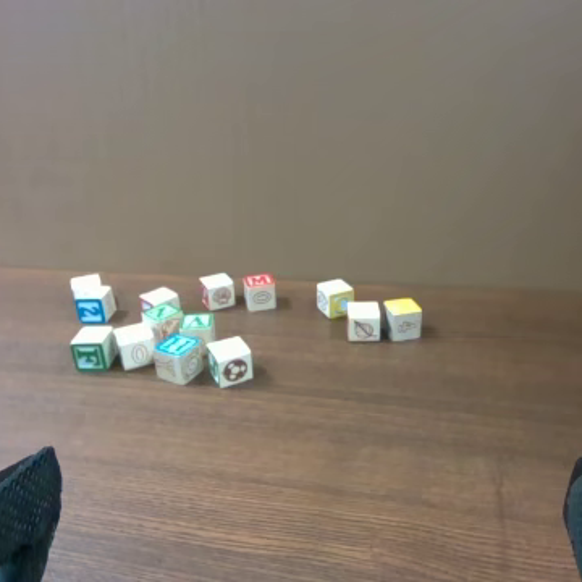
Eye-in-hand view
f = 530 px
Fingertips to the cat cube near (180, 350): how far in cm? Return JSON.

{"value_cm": 37.0}

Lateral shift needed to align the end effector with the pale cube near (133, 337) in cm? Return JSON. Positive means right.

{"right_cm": -16.3}

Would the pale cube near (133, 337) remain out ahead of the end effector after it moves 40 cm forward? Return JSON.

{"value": false}

